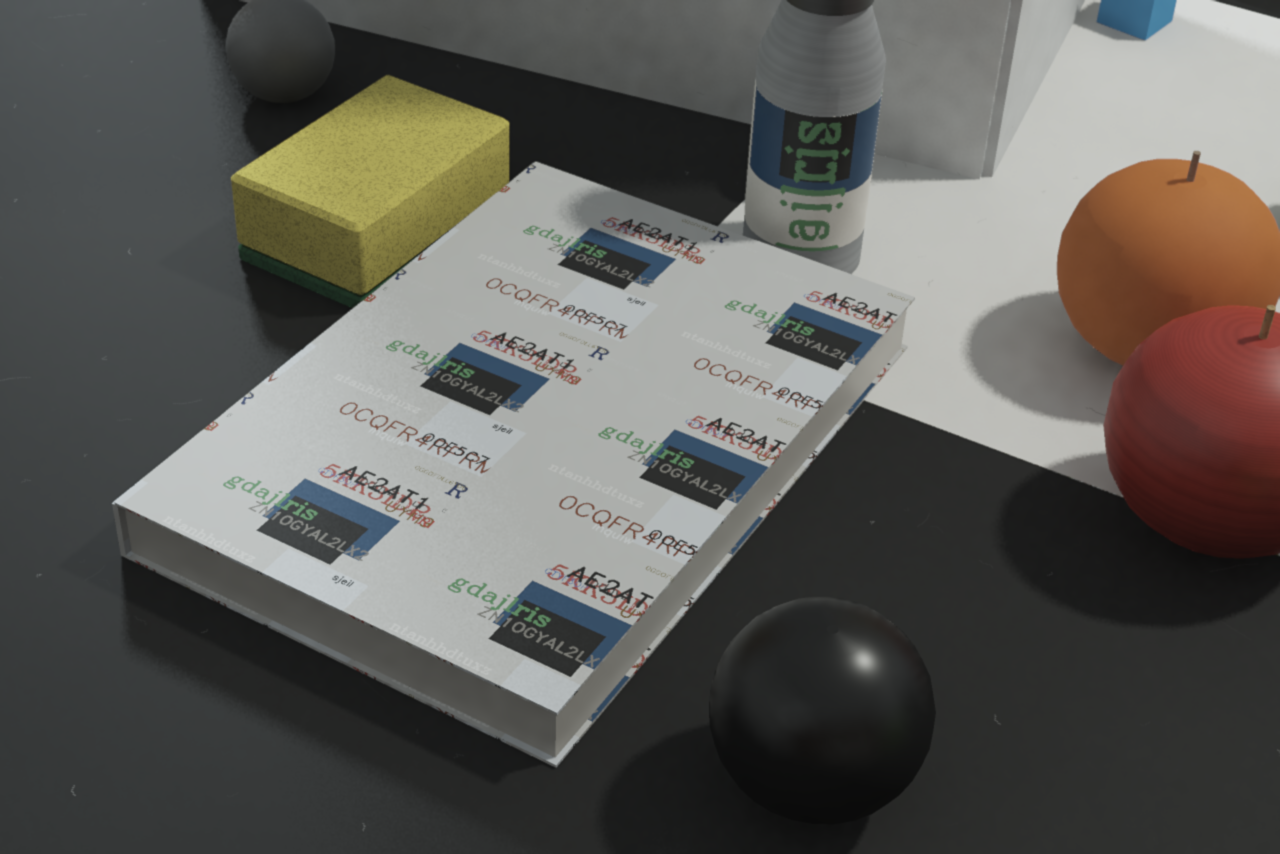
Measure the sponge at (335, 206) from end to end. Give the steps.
Real size ≈ 9.3 cm
Opposite edges: (261, 267), (463, 104)
Size in pixels = √((463 − 261)² + (267 − 104)²) = 260 px
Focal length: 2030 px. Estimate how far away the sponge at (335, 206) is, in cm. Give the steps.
Depth = focal length × real size ÷ size in pixels = 2030 × 9.3 ÷ 260 = 72.6 cm
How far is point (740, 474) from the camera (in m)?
0.59
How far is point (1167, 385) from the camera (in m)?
0.57
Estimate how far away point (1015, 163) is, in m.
0.77
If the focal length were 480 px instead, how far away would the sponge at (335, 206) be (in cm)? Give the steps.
Depth = focal length × real size ÷ size in pixels = 480 × 9.3 ÷ 260 = 17.2 cm
